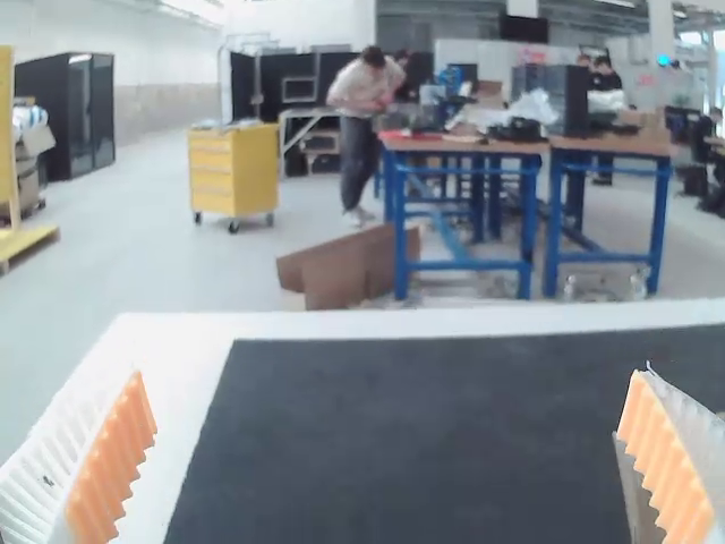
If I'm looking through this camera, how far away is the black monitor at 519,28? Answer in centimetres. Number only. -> 688.2
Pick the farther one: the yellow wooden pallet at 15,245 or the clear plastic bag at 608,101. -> yellow wooden pallet
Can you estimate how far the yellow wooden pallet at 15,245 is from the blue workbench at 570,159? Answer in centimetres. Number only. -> 389.2
